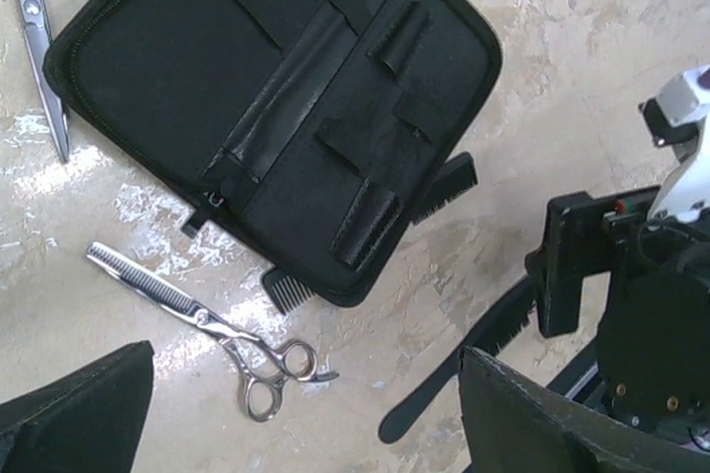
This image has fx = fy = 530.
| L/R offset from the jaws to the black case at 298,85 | 1 cm left |
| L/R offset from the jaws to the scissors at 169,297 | 8 cm left |
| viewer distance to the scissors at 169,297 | 28 cm |
